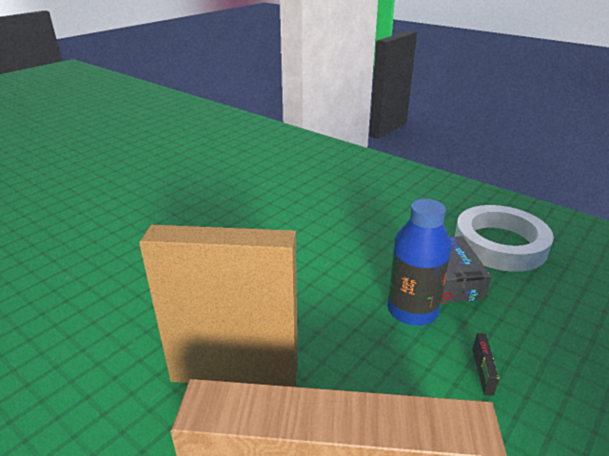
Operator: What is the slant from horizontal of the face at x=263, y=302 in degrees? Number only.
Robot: 90
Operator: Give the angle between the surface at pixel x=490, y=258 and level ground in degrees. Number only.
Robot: 90
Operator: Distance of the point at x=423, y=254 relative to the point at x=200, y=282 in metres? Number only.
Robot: 0.20
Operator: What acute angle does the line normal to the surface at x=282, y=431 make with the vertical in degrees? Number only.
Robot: 0
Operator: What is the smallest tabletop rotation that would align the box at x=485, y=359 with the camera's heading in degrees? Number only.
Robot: 6
